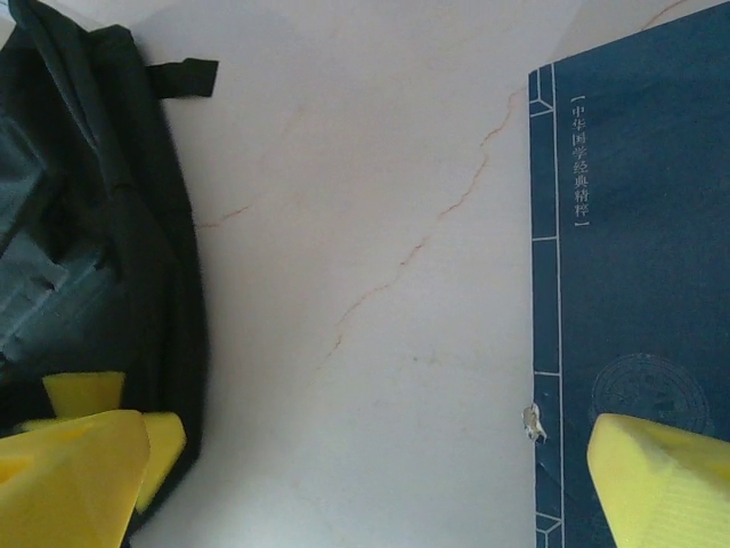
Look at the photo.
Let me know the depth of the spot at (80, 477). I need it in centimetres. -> about 7.4 cm
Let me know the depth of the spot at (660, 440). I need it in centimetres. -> about 7.8 cm
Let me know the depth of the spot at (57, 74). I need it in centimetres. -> about 30.9 cm
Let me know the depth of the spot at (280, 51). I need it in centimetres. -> about 27.4 cm
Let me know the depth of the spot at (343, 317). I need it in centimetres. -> about 22.5 cm
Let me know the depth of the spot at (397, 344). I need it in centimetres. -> about 20.5 cm
